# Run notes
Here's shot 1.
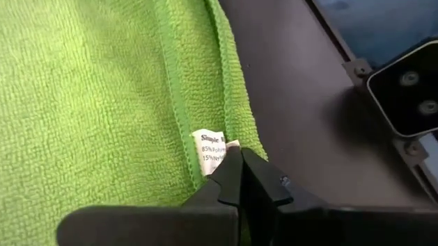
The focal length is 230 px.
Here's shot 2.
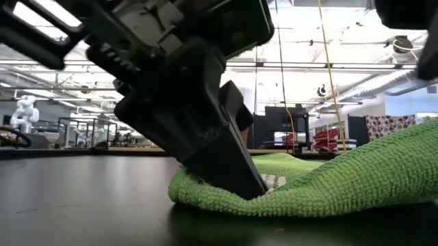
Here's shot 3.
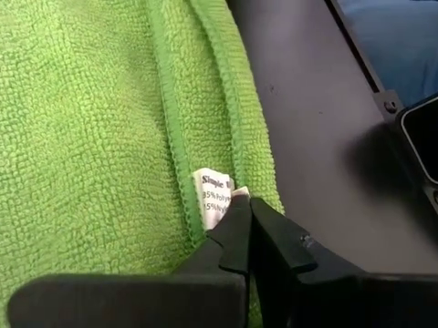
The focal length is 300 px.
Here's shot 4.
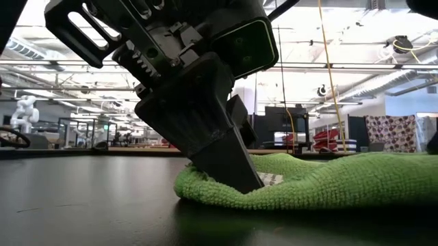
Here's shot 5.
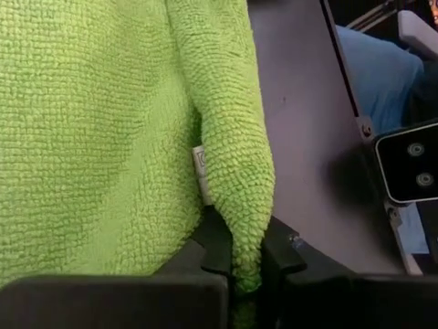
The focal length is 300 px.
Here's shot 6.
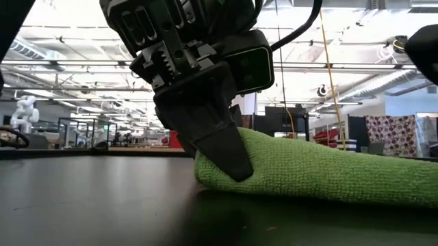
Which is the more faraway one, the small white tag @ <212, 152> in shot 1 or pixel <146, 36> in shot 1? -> Pixel <146, 36> in shot 1.
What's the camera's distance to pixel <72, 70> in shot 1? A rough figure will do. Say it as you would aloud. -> Eleven centimetres.
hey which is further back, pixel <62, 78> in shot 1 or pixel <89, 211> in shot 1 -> Pixel <62, 78> in shot 1.
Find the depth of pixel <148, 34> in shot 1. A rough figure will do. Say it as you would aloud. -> Twelve centimetres.
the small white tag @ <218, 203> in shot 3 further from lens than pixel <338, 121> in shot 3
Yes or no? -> No.
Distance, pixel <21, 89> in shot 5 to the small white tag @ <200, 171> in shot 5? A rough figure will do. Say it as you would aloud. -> Six centimetres.
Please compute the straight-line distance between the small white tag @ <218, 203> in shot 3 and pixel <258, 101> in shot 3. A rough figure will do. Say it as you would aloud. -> Four centimetres.
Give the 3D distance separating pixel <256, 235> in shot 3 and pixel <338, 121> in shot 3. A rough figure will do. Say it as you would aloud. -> Seven centimetres.
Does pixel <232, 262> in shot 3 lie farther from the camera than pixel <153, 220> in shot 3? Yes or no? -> No.
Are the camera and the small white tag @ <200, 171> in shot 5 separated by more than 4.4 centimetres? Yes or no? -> Yes.
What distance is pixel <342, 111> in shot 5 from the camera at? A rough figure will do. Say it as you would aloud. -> Seventeen centimetres.
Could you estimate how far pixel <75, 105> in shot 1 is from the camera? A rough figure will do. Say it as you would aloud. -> Ten centimetres.
